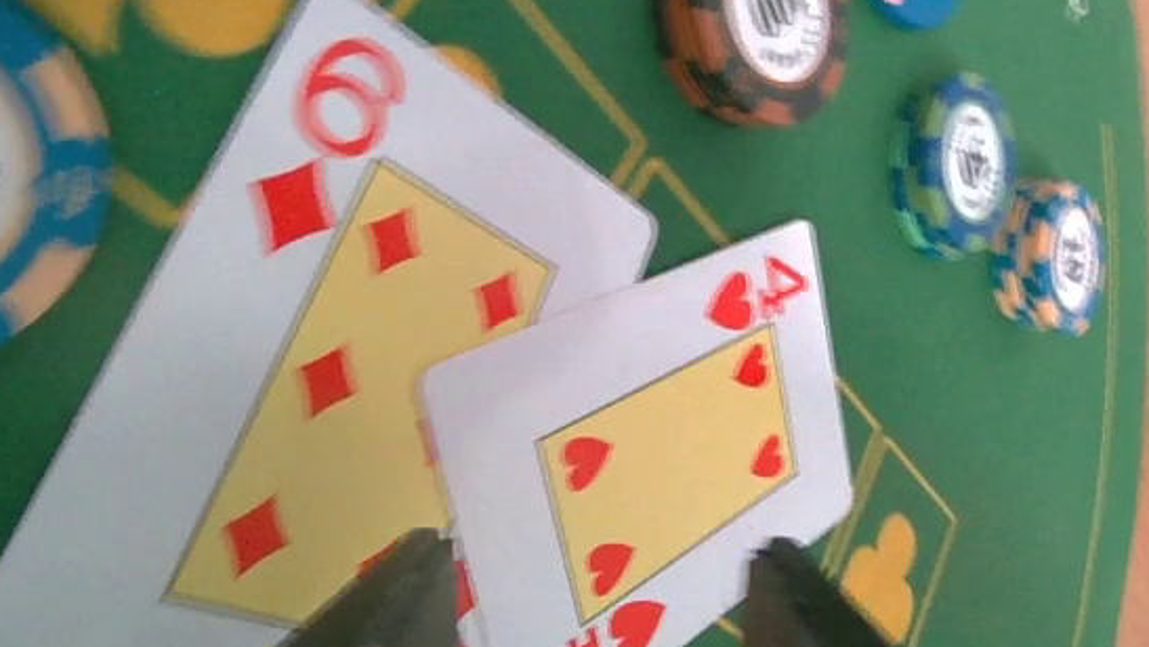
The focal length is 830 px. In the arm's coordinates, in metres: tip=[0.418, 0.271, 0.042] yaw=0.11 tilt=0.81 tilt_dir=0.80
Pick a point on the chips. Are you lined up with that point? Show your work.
Chips: at (750, 5)
Spot straight below the gripper: (493, 535)
Gap right in the image: about 0.040 m
Gap up in the image: about 0.081 m
Image right, in the arm's axes = (cos(yaw), sin(yaw)) = (cos(0.11), sin(0.11)) = (0.994, 0.110)
Image up, in the arm's axes = (-sin(yaw), cos(yaw)) = (-0.110, 0.994)
Move = gap right * image right + gap up * image up = 0.040 * (0.994, 0.110) + 0.081 * (-0.110, 0.994) = (0.031, 0.085) m
Goal = tip + move = (0.418, 0.271) + (0.031, 0.085) = (0.449, 0.356) m
Distance to move = sqrt(0.031^2 + 0.085^2) = 0.090 m
Lined up (within 0.02 m)? 0.090 >= 0.02, so no
